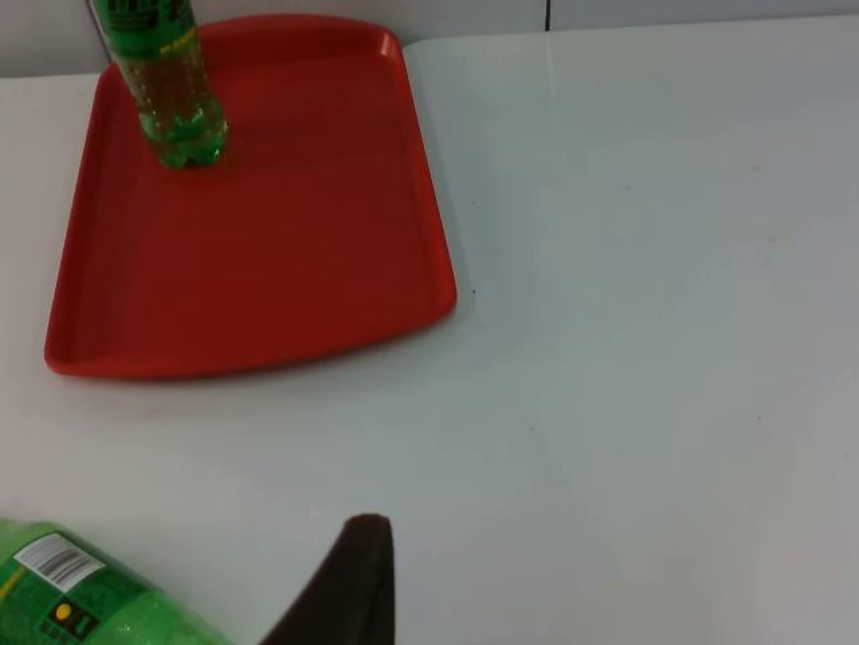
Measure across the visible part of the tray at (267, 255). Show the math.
True size: about 25.7 cm
Edge pixels: (67, 229), (425, 160)
Size in the image = sqrt((425 - 67)^2 + (229 - 160)^2) = 365 px
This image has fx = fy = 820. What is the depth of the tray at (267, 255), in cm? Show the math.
Depth = focal length * true size / size in the image = 820 * 25.7 / 365 = 57.7 cm
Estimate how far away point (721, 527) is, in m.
0.413
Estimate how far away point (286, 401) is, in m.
0.482
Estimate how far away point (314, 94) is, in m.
0.680
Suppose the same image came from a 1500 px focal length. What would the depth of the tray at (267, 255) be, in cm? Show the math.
Depth = focal length * true size / size in the image = 1500 * 25.7 / 365 = 105.6 cm
